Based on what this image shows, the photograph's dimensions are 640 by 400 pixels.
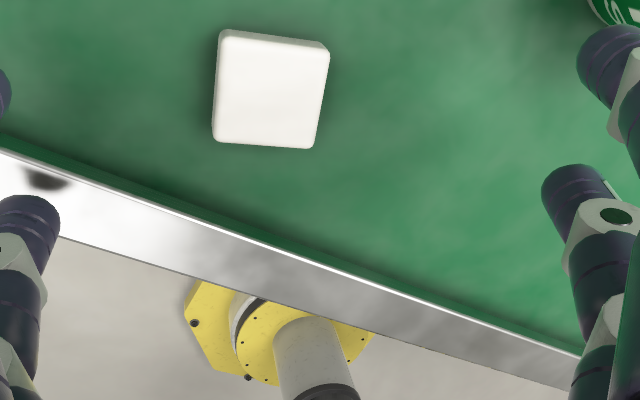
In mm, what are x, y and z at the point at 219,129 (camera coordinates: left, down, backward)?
(47, -33, -232)

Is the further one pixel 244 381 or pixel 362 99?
pixel 244 381

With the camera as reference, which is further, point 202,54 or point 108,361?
point 108,361

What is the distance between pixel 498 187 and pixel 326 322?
0.996 m

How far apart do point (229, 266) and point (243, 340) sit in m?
1.022

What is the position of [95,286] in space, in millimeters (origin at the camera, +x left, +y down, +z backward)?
(562, 217, -1250)

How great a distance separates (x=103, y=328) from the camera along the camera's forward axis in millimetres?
1321

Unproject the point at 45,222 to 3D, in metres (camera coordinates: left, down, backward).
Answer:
(0.111, 0.009, -0.201)

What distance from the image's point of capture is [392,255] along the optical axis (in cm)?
32.2

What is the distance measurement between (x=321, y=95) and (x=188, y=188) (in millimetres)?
88

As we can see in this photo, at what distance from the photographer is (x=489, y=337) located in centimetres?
35.8

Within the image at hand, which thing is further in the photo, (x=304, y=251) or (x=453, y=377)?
(x=453, y=377)

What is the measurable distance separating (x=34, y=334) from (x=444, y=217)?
233 millimetres

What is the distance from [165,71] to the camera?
0.232 metres

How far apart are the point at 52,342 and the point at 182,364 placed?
350 millimetres

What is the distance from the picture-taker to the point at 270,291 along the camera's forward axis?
0.952 ft

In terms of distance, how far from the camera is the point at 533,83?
0.280 metres

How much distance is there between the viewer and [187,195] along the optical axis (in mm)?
267

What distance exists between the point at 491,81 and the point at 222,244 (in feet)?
0.561

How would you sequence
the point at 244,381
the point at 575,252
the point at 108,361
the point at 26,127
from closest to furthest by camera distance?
1. the point at 575,252
2. the point at 26,127
3. the point at 108,361
4. the point at 244,381

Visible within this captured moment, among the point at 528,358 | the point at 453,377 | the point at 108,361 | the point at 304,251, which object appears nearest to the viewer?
the point at 304,251

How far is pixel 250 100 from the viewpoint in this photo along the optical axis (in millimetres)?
228

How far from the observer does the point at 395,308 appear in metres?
0.321
